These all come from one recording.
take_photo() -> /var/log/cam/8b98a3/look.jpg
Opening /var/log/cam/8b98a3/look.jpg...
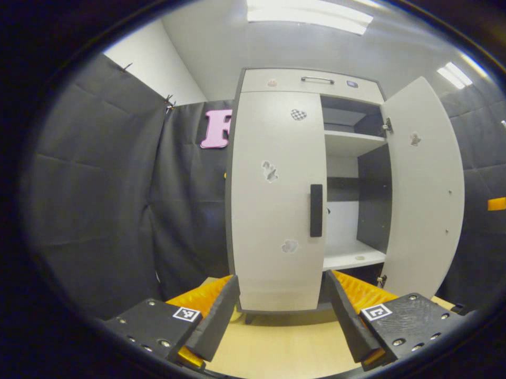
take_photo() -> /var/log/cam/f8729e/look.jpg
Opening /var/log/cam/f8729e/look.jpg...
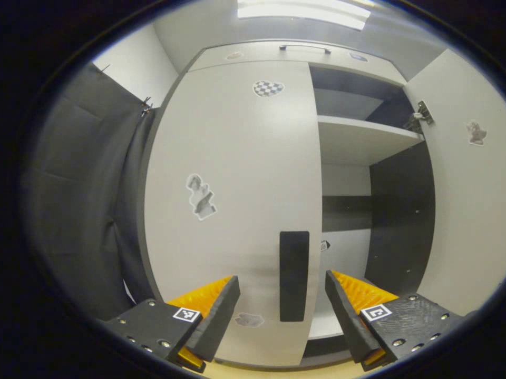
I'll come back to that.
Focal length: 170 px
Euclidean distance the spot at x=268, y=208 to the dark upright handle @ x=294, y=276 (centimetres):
9.2
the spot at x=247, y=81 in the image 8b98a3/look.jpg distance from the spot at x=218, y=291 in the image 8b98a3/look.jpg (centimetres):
62.7
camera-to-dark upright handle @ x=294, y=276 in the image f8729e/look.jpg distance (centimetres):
14.9
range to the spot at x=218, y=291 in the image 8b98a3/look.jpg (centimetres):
11.0
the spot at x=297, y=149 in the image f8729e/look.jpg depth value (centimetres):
20.0
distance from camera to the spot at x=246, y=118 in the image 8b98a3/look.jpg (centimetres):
45.4
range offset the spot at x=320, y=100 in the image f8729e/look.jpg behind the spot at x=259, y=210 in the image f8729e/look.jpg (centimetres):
16.4
